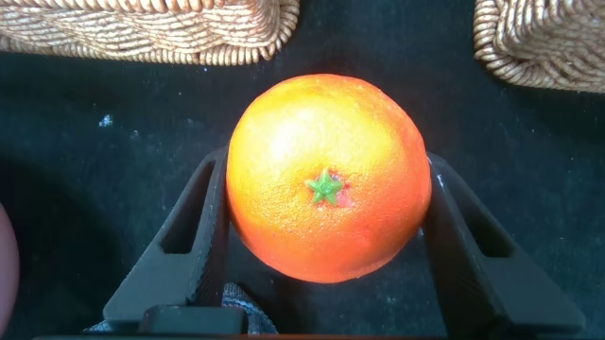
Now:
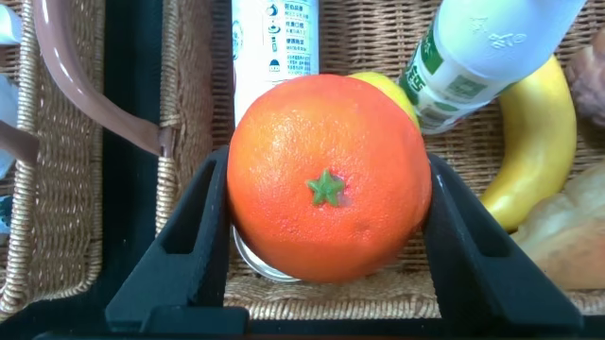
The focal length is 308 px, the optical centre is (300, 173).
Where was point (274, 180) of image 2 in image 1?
moved
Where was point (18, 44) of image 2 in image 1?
out of view
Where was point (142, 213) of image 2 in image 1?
out of view
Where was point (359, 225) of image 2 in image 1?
moved
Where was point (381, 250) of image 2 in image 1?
on the gripper
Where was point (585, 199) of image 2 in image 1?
out of view
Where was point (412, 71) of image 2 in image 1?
out of view
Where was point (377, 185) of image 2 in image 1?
moved
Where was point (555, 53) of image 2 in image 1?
out of view
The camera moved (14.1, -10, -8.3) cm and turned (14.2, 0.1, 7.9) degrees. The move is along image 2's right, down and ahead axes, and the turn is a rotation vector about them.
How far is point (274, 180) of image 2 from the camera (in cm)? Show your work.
Same point in image 1: it moved, so can't triangulate
Estimated depth: about 9.2 cm
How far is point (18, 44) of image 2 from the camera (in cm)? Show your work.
Same point in image 1: out of view, so can't triangulate
Estimated depth: about 24.0 cm
